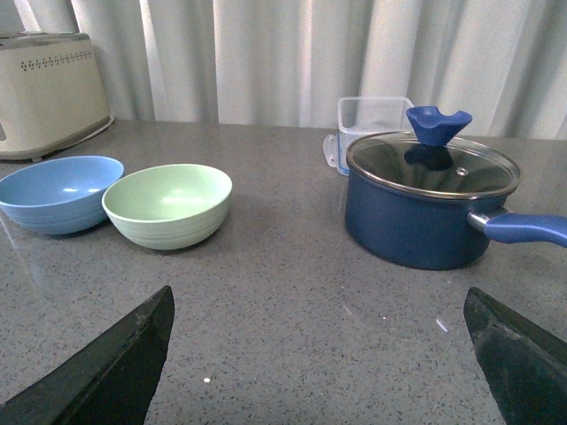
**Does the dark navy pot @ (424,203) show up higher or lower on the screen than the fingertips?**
Higher

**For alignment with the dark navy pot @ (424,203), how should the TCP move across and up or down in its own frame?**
Right 0.117 metres and down 0.077 metres

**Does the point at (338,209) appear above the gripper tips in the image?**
Yes

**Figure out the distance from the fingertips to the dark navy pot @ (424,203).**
Approx. 0.245 metres

